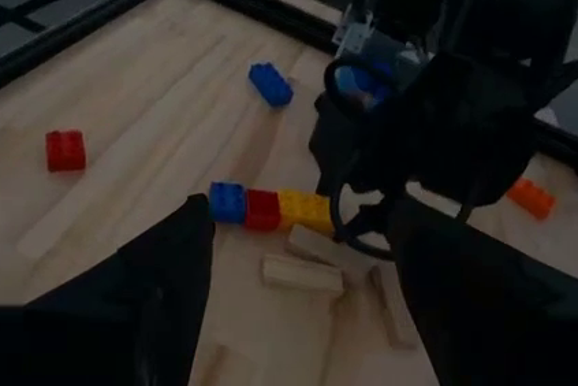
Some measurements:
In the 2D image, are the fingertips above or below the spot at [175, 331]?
The fingertips appear above the spot at [175, 331] in the 2D image.
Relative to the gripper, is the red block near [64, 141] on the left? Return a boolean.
True
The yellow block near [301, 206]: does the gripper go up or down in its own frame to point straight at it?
It's down.
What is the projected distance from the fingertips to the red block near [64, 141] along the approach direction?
27.9 centimeters ahead.
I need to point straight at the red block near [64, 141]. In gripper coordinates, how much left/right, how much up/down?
Go 19.4 centimeters left and 8.0 centimeters down.
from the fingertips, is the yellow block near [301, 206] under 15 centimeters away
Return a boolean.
False
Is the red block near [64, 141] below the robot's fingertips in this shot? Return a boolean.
False.
